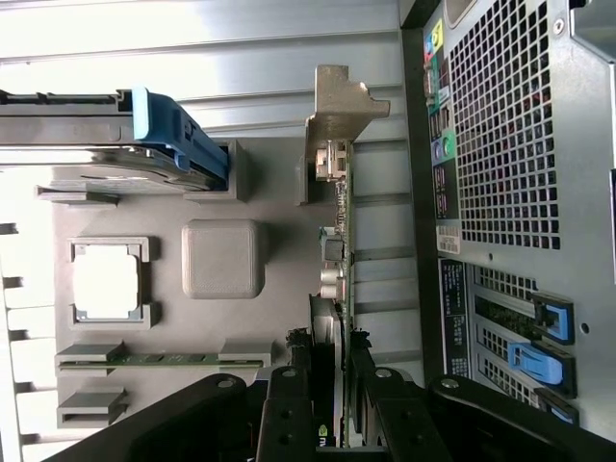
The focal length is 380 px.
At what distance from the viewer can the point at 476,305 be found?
0.255m

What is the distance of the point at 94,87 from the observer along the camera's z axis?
278 mm

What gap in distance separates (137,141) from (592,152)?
0.148 meters

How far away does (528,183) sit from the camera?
0.513 ft

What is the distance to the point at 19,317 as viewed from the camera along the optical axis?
281mm

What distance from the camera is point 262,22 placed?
0.275 m

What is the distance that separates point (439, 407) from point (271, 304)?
0.620 ft

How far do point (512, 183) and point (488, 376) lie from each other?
142 millimetres

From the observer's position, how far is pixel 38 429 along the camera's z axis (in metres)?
0.286

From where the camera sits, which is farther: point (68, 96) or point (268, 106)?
point (268, 106)

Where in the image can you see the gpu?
(339, 240)

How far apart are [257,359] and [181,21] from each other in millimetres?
248

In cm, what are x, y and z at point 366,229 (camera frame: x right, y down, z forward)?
(4.4, -0.5, 28.1)

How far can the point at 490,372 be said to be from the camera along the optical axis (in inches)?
9.64

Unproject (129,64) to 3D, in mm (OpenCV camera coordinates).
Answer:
(-131, -127, 277)

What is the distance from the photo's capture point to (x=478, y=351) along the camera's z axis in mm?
257

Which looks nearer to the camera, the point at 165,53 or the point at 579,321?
the point at 579,321

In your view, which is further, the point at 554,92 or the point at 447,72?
the point at 447,72
